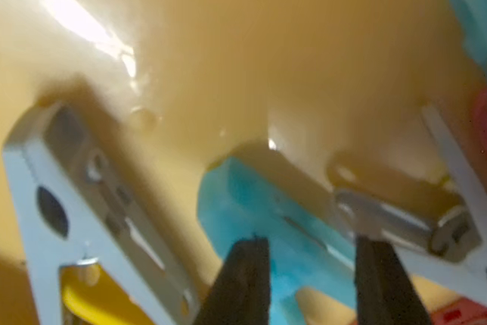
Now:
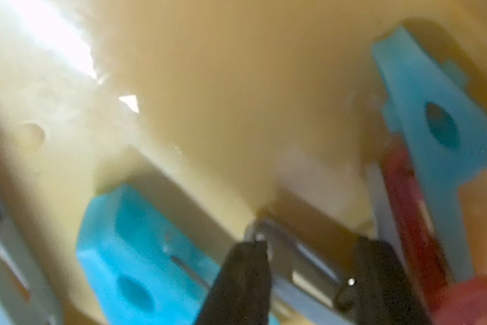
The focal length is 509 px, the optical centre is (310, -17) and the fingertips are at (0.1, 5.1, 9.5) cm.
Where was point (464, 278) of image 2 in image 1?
out of view
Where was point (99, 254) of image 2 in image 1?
[219, 224]
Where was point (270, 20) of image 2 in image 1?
out of view
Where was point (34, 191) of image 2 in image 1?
[152, 173]
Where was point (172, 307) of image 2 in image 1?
[292, 266]
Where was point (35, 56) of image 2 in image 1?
[135, 49]
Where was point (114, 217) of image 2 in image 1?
[226, 189]
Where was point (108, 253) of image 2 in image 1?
[227, 222]
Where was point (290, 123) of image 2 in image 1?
[374, 74]
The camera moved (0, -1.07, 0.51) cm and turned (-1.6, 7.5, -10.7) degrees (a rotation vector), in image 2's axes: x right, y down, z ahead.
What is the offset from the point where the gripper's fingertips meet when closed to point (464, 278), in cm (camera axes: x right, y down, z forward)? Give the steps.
Same point in image 1: out of view, so can't triangulate
Estimated depth: about 10.4 cm
Right of the camera: about 3.2 cm
Down from the camera: about 5.6 cm
From the fingertips = (right, down, depth) - fingertips = (3.2, 5.6, 10.4) - (0.1, 5.1, 9.5) = (3.1, 0.5, 0.9) cm
Is that point where the fingertips would close? maybe
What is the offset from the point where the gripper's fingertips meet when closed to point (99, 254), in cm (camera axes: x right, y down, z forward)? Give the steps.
Same point in image 1: (219, 224)
Lens distortion: small
Corrected for the turn = (219, 224) rotated by (1.6, -7.5, 10.7) degrees = (106, 188)
Shift in y = 188 - 254 = -66 px
Pixels from centre = 188 - (-17) = 205 px
Depth = (focal length * move down - pixels from centre * move ahead) / shift = (509 * (-1.07) - 205 * 0.51) / (-66) = (-544.63 - 104.55) / (-66) = -649.18 / (-66) = 9.8 cm
Right of the camera: about -4.1 cm
Down from the camera: about 4.9 cm
From the fingertips = (right, down, depth) - fingertips = (-4.1, 4.9, 9.8) - (0.1, 5.1, 9.5) = (-4.2, -0.2, 0.3) cm
Is that point where the fingertips would close? maybe
